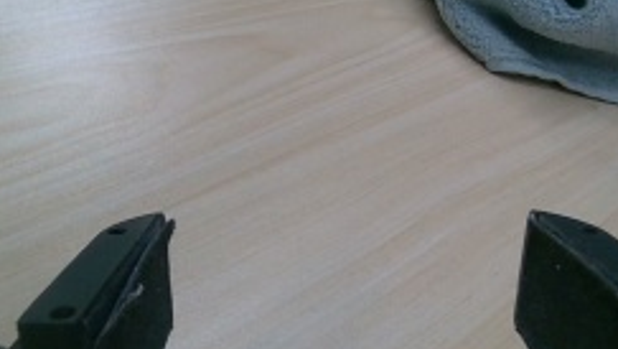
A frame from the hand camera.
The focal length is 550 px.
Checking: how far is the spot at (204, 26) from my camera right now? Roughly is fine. 243 millimetres
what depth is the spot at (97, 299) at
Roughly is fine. 70 millimetres
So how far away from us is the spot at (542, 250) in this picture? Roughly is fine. 92 millimetres
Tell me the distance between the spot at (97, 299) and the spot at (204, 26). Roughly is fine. 192 millimetres
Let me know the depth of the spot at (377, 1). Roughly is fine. 295 millimetres
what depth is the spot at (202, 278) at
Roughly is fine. 157 millimetres
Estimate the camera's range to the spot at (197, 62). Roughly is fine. 225 millimetres
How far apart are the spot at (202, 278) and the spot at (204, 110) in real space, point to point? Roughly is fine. 73 millimetres
